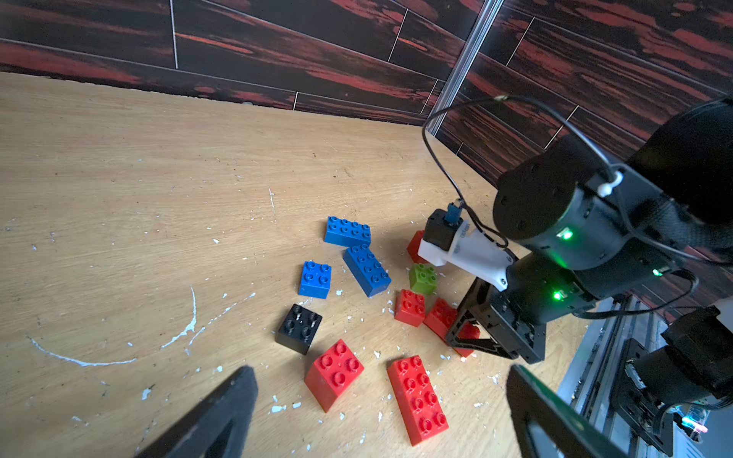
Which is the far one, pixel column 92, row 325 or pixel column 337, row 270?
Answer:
Pixel column 337, row 270
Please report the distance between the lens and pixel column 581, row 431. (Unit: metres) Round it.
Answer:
0.06 meters
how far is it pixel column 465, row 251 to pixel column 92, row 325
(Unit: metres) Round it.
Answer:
0.31 meters
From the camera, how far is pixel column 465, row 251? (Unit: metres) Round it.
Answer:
0.25 meters
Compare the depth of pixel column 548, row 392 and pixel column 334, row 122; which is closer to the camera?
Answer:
Pixel column 548, row 392
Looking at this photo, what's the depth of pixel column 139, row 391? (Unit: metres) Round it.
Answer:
0.18 meters
